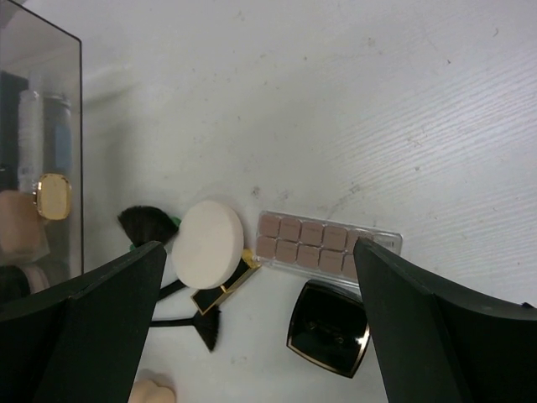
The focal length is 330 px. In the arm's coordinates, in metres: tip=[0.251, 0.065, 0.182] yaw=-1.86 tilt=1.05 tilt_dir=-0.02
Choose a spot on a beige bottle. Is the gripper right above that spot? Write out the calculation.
Beige bottle: pixel (146, 390)
Going straight down, the gripper lands at: (339, 243)
Error right in the picture ≈ -0.211 m
Error up in the picture ≈ -0.154 m
Picture right, in the arm's axes = (cos(yaw), sin(yaw)) = (cos(-1.86), sin(-1.86)) = (-0.285, -0.958)
Picture up, in the arm's axes = (-sin(yaw), cos(yaw)) = (0.958, -0.285)
Move = error right * picture right + error up * picture up = -0.211 * (-0.285, -0.958) + (-0.154) * (0.958, -0.285) = (-0.087, 0.246) m
New position = tip + move = (0.251, 0.065) + (-0.087, 0.246) = (0.164, 0.311) m
Length of the move = sqrt((-0.087)^2 + 0.246^2) = 0.261 m
Lined up (within 0.02 m)? 0.261 >= 0.02, so no
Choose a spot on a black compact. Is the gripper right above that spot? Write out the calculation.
Black compact: pixel (329, 327)
Going straight down, the gripper lands at: (339, 243)
Error right in the picture ≈ -0.011 m
Error up in the picture ≈ -0.070 m
Picture right, in the arm's axes = (cos(yaw), sin(yaw)) = (cos(-1.86), sin(-1.86)) = (-0.285, -0.958)
Picture up, in the arm's axes = (-sin(yaw), cos(yaw)) = (0.958, -0.285)
Move = error right * picture right + error up * picture up = -0.011 * (-0.285, -0.958) + (-0.070) * (0.958, -0.285) = (-0.064, 0.030) m
New position = tip + move = (0.251, 0.065) + (-0.064, 0.030) = (0.187, 0.095) m
Length of the move = sqrt((-0.064)^2 + 0.030^2) = 0.071 m
Lined up (within 0.02 m)? 0.071 >= 0.02, so no
